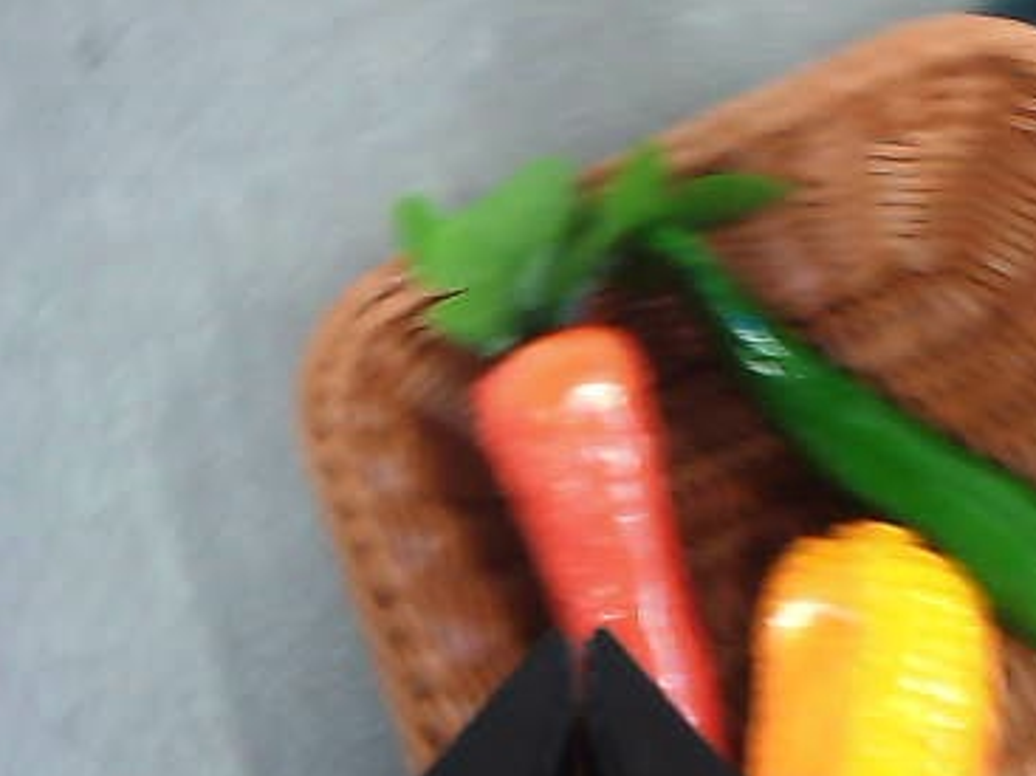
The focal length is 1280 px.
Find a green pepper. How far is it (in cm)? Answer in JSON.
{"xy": [1012, 554], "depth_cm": 27.6}
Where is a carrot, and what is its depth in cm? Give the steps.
Location: (588, 483)
Edge pixels: (533, 563), (679, 531)
Apparent size = √((679 - 533)² + (563 - 531)²) = 149 px
Actual size ≈ 3.3 cm
Distance = focal length × actual size / apparent size = 1280 × 3.3 / 149 = 28.3 cm
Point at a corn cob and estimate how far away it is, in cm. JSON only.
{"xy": [879, 720], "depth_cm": 25.0}
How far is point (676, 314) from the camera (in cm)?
30.8
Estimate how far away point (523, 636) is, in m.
0.294
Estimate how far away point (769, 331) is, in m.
0.297
